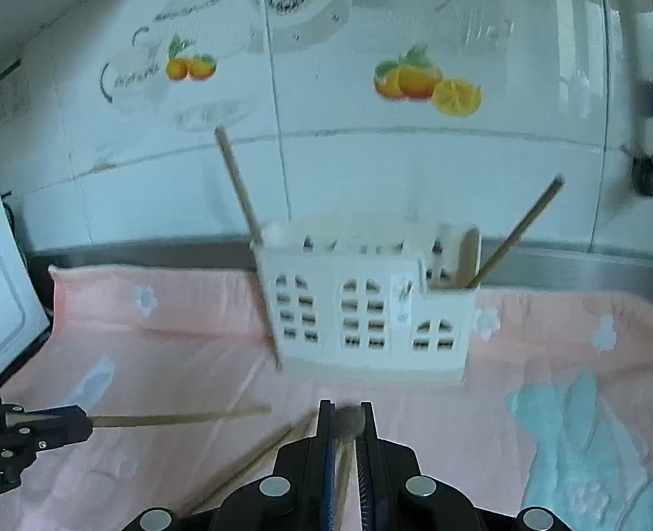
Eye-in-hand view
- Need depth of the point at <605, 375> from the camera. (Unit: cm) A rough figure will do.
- Around 32cm.
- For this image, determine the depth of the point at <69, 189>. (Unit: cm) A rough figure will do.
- Close to 47cm.
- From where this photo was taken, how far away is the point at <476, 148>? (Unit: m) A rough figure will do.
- The camera is 0.33m from the point at <476, 148>.
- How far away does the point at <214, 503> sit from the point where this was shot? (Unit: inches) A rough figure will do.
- 10in from the camera.
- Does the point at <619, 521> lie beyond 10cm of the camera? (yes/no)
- Yes
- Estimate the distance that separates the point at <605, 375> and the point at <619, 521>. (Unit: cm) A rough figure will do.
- It comes to 18cm.
